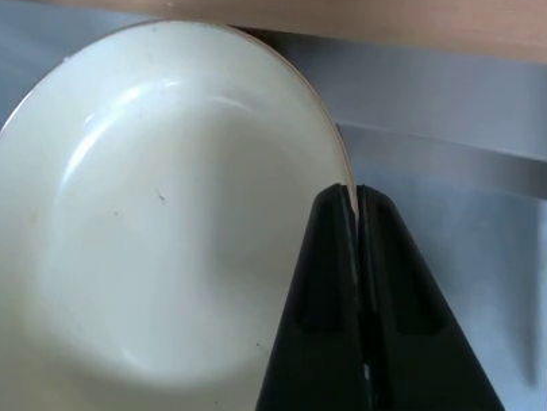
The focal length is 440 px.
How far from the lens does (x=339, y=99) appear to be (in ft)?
1.85

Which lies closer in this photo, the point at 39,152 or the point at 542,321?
the point at 39,152

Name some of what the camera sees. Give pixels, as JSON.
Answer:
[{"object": "plate", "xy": [146, 226]}]

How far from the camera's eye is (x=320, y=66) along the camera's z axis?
0.58m

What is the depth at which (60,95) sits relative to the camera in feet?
0.61

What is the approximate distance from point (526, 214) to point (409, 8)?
0.77 metres

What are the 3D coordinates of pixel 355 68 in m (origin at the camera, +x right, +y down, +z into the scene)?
(0.107, -0.177, 0.560)

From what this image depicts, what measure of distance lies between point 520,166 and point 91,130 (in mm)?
715

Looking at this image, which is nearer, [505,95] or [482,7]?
[482,7]

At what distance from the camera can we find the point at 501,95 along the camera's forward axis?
19.27 inches

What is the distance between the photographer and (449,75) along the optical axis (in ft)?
1.69

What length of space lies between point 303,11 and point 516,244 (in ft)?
2.62

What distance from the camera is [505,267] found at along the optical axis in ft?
2.77

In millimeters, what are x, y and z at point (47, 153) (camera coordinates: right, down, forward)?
(-92, -21, 191)

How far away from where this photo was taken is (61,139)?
192mm

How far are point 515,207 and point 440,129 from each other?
1.405 feet

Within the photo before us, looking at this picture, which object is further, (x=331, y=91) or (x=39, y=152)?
(x=331, y=91)

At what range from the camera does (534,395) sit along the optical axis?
83.3 centimetres
